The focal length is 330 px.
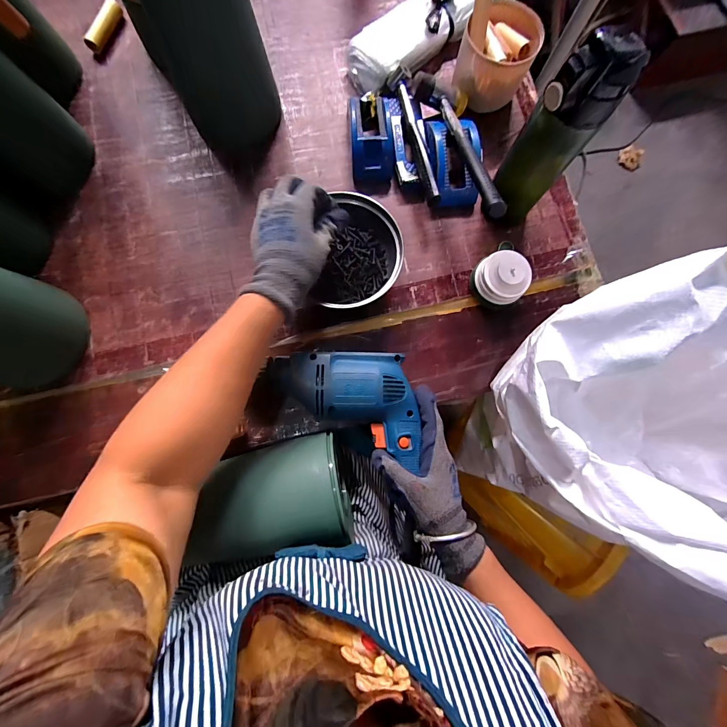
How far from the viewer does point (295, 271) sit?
1.055 ft

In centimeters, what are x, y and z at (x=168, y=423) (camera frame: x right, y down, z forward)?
(-15.9, 4.9, 27.2)

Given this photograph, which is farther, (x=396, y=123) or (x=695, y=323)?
(x=396, y=123)

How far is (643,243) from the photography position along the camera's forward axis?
1403mm

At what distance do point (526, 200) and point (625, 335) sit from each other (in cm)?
25.2

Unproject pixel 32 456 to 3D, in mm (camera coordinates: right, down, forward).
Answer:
(-416, 117, 421)

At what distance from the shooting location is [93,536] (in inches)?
8.42

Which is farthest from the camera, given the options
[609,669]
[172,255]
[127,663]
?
[609,669]

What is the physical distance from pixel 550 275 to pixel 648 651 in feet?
3.871

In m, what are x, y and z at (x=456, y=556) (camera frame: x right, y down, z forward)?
(0.096, 0.199, 0.345)

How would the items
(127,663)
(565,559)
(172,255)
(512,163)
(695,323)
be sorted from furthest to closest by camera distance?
(565,559), (172,255), (512,163), (695,323), (127,663)

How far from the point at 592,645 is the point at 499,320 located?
1144 millimetres

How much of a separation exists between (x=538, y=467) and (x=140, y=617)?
34.4 cm

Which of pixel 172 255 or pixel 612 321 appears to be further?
pixel 172 255

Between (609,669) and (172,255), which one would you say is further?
(609,669)

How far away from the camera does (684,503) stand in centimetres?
30.8

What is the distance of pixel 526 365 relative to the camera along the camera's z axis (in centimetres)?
31.6

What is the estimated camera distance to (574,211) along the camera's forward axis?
510 millimetres

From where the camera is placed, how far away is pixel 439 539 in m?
0.350

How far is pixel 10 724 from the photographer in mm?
139

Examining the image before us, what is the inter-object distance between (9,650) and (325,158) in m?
0.582

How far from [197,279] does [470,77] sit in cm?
49.2

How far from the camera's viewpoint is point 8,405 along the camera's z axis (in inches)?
16.86
